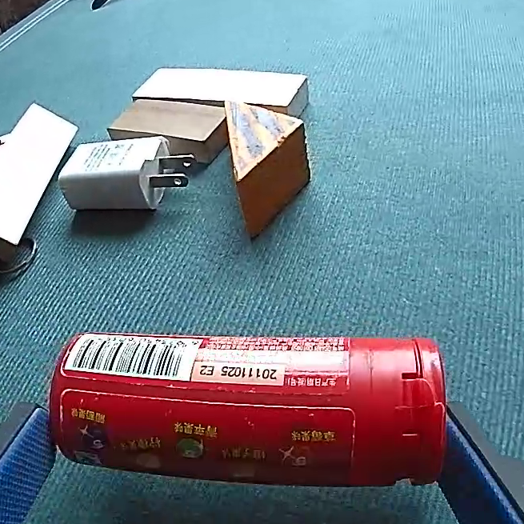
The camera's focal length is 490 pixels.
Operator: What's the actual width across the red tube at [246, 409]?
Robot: About 3.3 centimetres
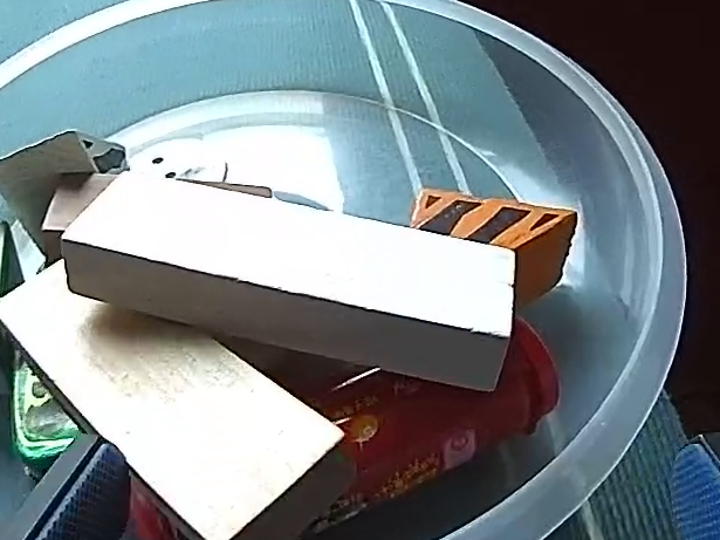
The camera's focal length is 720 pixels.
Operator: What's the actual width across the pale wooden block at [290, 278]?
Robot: About 2.8 centimetres
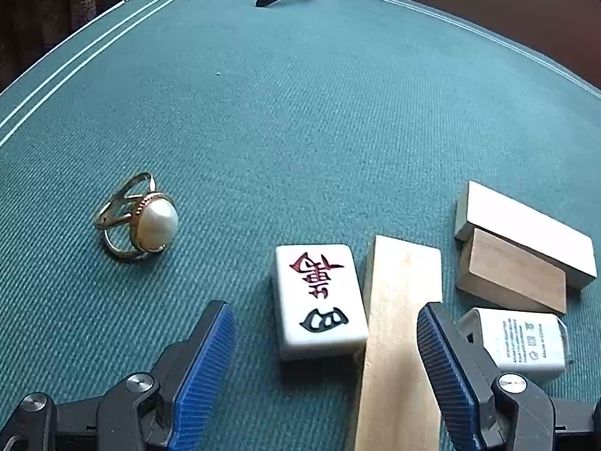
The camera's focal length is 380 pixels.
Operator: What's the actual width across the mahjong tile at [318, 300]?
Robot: About 2.9 centimetres
